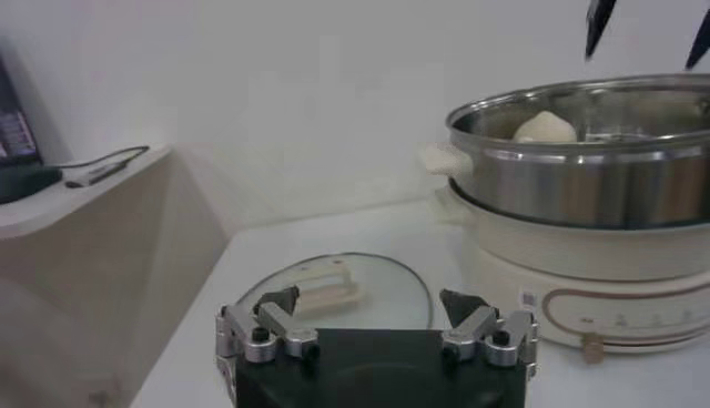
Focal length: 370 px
more distant of the spot at (x=330, y=173) / the spot at (x=500, y=294) = The spot at (x=330, y=173).
camera depth of the spot at (x=264, y=39) = 62.9 centimeters.
viewer distance to the spot at (x=557, y=37) = 62.3 centimeters.
the spot at (x=343, y=227) z-depth = 69.6 centimeters.
the spot at (x=72, y=71) depth value = 64.9 centimeters.
the spot at (x=210, y=42) distance from viewpoint = 63.2 centimeters.
